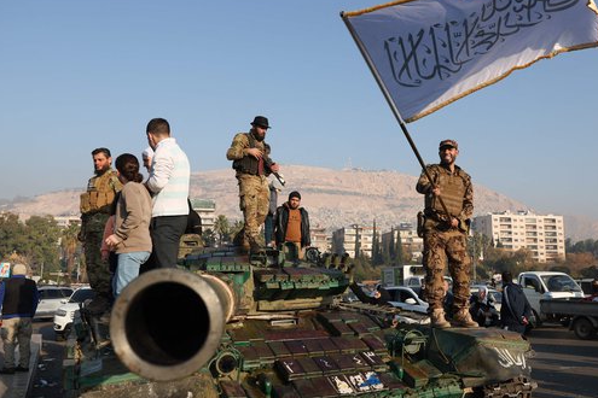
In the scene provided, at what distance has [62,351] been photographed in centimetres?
1538

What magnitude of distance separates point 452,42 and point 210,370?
4.49 meters

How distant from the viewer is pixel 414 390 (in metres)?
4.84

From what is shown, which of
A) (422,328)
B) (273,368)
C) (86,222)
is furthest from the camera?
(86,222)

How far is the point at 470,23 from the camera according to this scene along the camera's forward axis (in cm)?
669

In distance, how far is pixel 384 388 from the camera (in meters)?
4.75

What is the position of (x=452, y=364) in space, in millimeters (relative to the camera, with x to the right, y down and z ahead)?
(1359, 1471, 5227)

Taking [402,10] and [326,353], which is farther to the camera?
[402,10]

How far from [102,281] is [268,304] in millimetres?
2961

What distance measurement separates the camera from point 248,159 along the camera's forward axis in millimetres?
7836

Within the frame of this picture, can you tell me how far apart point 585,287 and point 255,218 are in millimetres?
25812

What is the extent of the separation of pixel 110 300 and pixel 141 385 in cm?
311

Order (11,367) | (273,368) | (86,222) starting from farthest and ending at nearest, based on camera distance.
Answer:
(11,367) > (86,222) > (273,368)

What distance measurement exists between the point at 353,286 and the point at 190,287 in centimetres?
476

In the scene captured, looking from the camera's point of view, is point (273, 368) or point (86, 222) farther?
point (86, 222)

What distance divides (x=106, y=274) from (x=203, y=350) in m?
5.63

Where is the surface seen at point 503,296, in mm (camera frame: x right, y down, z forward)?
(3833, 1827, 11012)

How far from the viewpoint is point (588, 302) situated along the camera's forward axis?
52.7ft

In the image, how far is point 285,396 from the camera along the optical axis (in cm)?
443

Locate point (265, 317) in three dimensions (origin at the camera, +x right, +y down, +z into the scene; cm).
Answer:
(-33, 116, 586)

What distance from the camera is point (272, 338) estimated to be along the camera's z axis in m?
5.32

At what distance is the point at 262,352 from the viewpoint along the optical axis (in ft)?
16.4

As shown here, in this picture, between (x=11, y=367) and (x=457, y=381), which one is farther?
(x=11, y=367)
